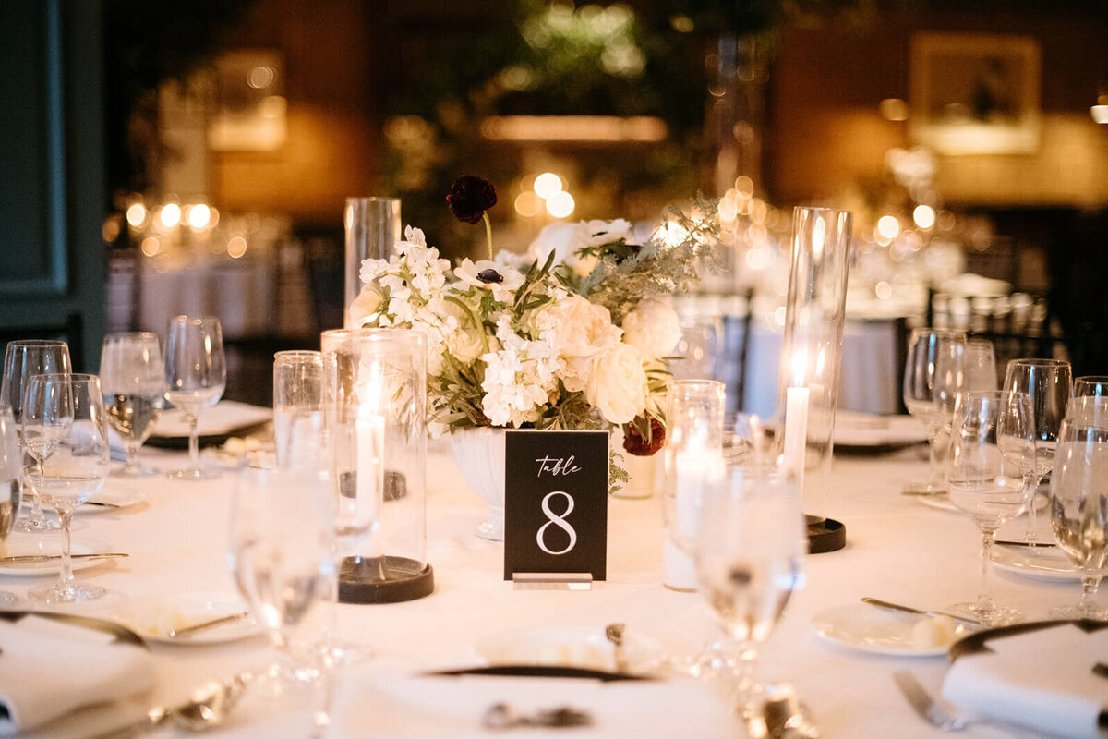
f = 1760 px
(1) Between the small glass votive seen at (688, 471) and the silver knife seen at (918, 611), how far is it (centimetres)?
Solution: roughly 26.2 centimetres
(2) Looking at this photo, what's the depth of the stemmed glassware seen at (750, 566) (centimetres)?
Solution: roughly 135.1 centimetres
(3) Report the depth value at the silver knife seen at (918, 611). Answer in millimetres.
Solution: roughly 1593 millimetres
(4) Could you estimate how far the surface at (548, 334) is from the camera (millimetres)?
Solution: roughly 1756 millimetres
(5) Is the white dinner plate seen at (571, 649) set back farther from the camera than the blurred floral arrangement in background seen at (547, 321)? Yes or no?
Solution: no
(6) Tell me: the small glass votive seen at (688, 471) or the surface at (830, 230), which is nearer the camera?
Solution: the small glass votive seen at (688, 471)
